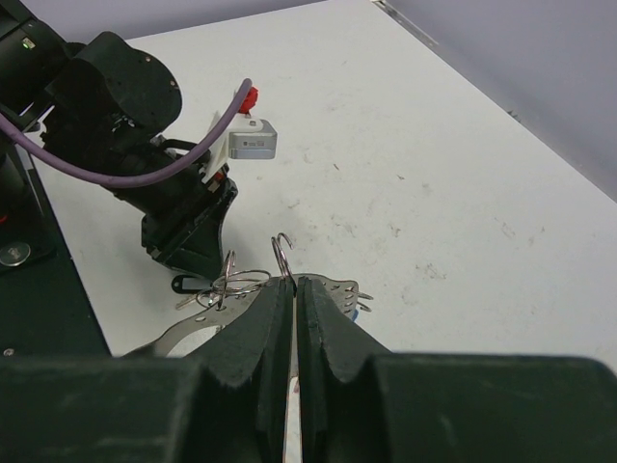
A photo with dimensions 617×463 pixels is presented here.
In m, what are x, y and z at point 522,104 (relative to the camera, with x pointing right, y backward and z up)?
(0.374, -0.734, 0.222)

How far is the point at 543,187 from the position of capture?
24.67 inches

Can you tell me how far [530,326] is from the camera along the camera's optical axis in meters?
0.484

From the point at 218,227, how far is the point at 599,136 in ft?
2.025

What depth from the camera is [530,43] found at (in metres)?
0.685

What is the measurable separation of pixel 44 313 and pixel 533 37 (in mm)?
786

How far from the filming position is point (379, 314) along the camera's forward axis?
18.17 inches

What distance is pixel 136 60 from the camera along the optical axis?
0.281 m

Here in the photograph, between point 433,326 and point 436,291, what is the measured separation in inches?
1.79

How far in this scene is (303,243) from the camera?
500 millimetres

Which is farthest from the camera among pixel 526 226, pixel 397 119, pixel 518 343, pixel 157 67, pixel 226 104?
pixel 397 119

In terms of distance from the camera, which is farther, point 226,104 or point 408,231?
point 226,104

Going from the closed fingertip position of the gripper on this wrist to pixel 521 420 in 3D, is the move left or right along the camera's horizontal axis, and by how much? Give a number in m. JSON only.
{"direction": "right", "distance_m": 0.021}

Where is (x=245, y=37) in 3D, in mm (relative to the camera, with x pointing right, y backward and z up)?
(-111, -731, 342)

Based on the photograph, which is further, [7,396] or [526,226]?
[526,226]

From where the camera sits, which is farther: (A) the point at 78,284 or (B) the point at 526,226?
(B) the point at 526,226

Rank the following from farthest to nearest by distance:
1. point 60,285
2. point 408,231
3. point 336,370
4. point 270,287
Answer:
point 408,231 → point 60,285 → point 270,287 → point 336,370

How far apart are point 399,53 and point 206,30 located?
13.88 inches

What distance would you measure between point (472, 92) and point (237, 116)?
54.7 centimetres

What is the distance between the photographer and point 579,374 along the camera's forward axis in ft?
0.109

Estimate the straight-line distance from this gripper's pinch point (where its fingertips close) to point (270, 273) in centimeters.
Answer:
32.3

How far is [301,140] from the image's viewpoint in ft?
1.975

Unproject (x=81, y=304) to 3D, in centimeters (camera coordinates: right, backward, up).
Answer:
(-22.8, -41.4, -7.3)

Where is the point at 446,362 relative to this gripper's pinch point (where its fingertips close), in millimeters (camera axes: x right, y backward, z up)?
(17, 116, 8)

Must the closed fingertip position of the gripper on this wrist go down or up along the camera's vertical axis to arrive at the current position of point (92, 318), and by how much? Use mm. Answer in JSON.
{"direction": "down", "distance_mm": 68}

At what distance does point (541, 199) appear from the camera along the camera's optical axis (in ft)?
2.005

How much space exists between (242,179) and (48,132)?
259mm
